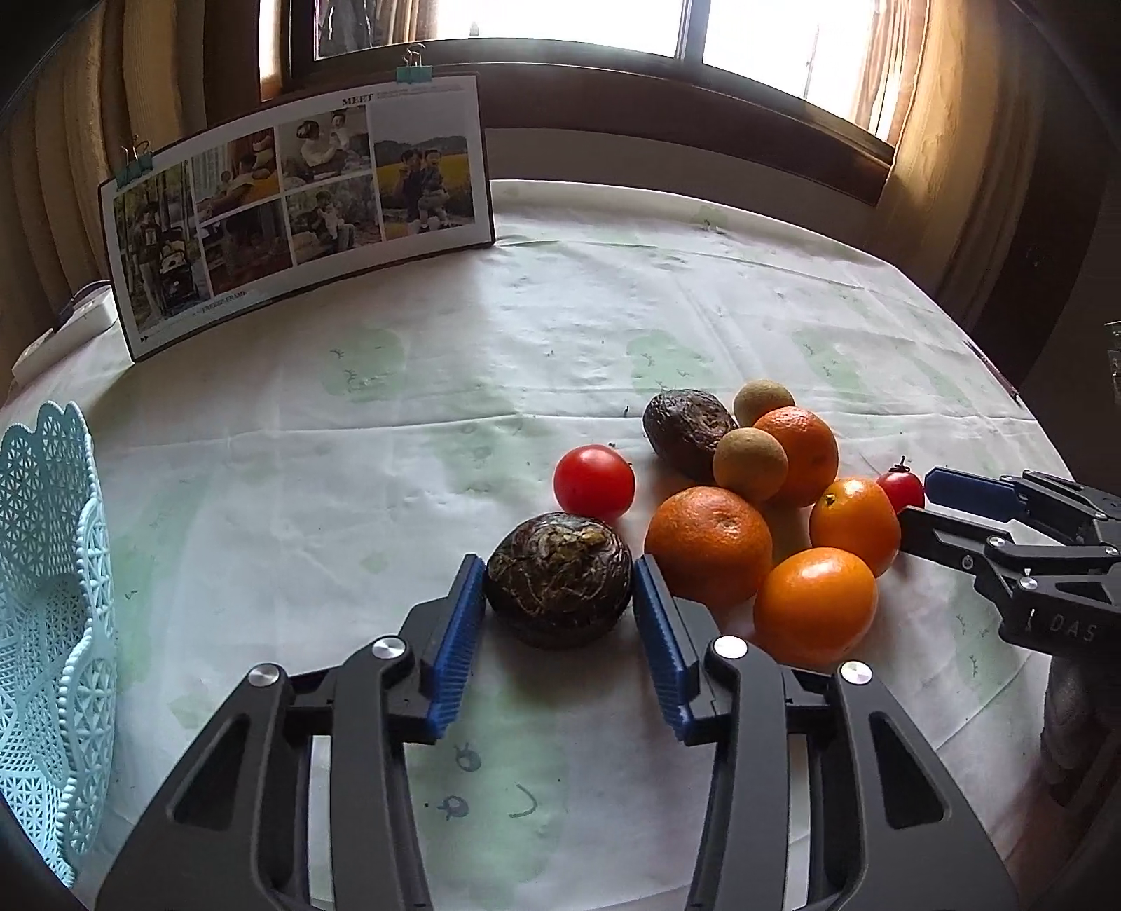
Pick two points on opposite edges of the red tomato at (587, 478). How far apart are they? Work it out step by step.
True size ≈ 2.7 cm
Endpoints: (555, 470), (635, 492)
Apparent size = √((635 - 555)² + (492 - 470)²) = 83 px
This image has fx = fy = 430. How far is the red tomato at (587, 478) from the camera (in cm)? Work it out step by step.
Distance = focal length × true size / apparent size = 430 × 2.7 / 83 = 14.0 cm
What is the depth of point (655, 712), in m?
0.11
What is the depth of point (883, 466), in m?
0.18
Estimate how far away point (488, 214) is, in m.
0.28
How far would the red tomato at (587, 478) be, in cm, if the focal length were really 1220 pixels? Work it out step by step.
Distance = focal length × true size / apparent size = 1220 × 2.7 / 83 = 39.7 cm
